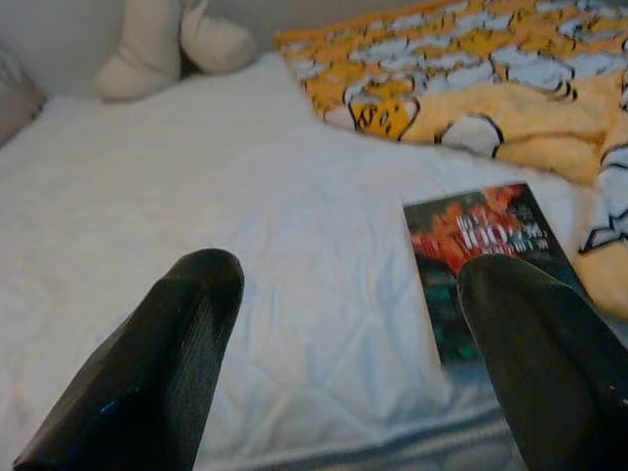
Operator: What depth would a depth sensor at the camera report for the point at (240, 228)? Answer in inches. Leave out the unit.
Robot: 21.4
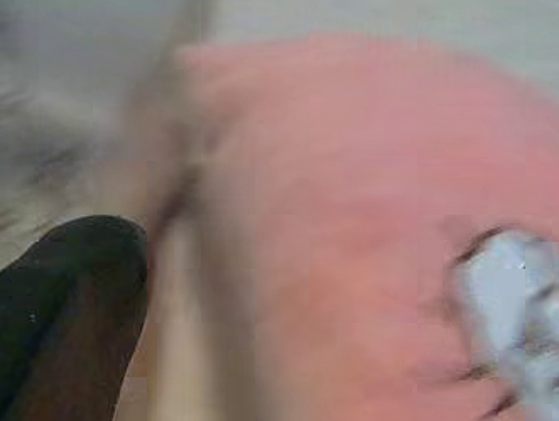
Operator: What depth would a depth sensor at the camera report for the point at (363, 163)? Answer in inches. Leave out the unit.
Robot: 12.4
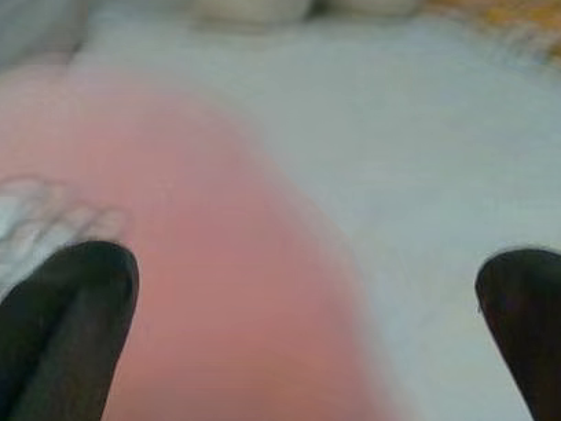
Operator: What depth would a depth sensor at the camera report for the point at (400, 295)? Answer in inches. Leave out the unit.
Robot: 16.5
